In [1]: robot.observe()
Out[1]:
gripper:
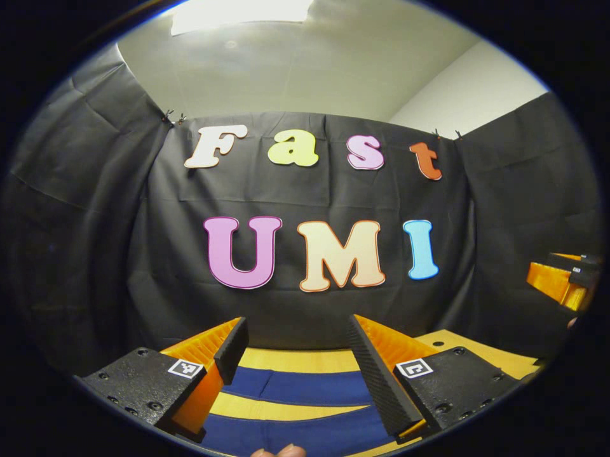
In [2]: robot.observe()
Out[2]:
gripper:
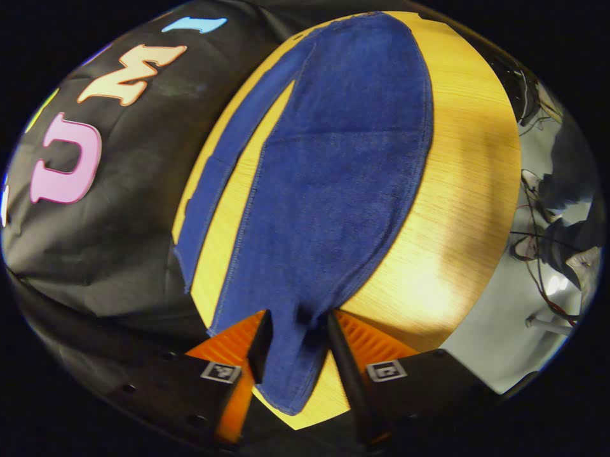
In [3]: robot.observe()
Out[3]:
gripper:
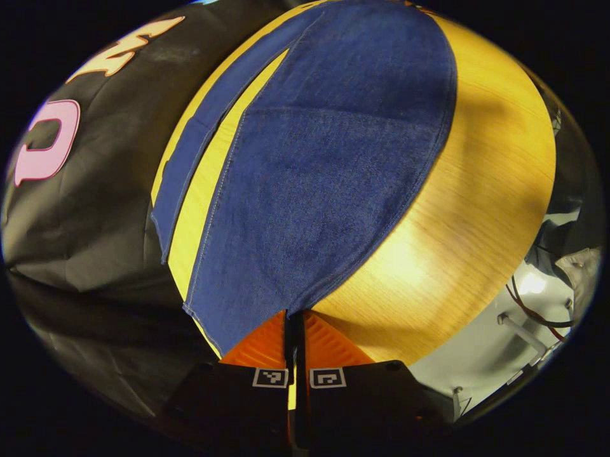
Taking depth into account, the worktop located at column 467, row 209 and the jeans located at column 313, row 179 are 103 mm apart.
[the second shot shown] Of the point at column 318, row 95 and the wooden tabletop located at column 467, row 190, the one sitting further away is the point at column 318, row 95.
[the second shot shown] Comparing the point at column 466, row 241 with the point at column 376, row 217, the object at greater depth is the point at column 376, row 217.
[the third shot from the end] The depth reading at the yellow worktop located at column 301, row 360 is 637 mm.
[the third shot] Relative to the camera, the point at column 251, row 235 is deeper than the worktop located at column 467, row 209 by 98 mm.
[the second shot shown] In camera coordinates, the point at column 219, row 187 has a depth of 347 mm.
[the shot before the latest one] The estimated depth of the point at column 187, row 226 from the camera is 451 mm.
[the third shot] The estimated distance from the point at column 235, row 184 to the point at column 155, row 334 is 636 mm.
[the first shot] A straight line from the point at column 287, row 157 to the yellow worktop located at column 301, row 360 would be 967 mm long.
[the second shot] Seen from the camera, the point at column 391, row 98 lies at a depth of 133 mm.
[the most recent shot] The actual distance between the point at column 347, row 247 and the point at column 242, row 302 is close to 126 mm.
